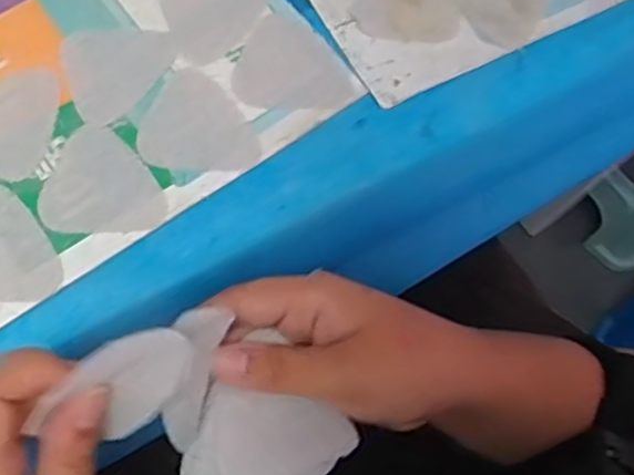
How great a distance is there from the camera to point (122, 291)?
0.333 metres

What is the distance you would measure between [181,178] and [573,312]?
36.07 inches

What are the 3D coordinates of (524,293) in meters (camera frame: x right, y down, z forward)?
(0.150, 0.041, 0.557)

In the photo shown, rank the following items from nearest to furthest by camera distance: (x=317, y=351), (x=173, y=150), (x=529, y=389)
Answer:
(x=317, y=351) < (x=529, y=389) < (x=173, y=150)

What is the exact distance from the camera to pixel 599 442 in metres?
0.345

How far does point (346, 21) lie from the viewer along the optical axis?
1.329 feet

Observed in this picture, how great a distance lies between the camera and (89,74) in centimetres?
37.2

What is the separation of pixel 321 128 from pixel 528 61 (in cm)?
12.2

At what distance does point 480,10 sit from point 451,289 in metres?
0.184

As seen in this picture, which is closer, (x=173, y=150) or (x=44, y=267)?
(x=44, y=267)

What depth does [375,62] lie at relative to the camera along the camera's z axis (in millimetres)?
399

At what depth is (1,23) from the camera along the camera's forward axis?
37.8 centimetres

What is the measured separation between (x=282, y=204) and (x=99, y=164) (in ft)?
0.312

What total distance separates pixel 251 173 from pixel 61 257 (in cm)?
10.3

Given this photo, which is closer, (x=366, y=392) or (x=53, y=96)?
(x=366, y=392)

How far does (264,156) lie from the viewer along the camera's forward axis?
0.370 m

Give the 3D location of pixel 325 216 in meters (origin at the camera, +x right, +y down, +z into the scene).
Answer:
(0.003, -0.011, 0.365)

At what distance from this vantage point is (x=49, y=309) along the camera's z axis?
0.325m

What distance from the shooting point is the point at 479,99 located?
0.398 m

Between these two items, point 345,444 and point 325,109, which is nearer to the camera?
point 345,444

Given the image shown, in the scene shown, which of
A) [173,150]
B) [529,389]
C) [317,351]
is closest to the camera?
[317,351]

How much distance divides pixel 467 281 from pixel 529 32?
0.590 feet

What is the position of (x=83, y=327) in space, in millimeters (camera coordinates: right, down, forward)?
(-108, 41, 325)
